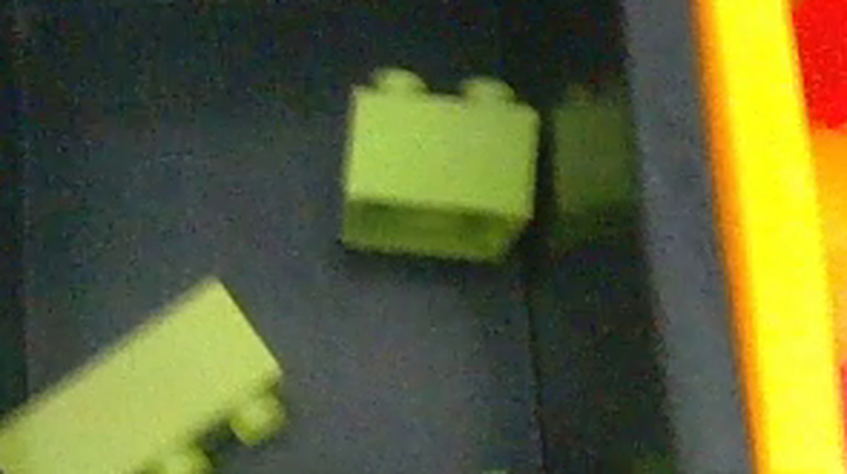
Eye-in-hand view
**Someone behind the camera is looking at the small lime green lego @ 122,423. Which way should they turn their head to see the small lime green brick @ 440,170, right or left?**
Right.

**If I poke the right side of the small lime green lego @ 122,423, as seen in the image, does it move closer to the small lime green brick @ 440,170?**
No.

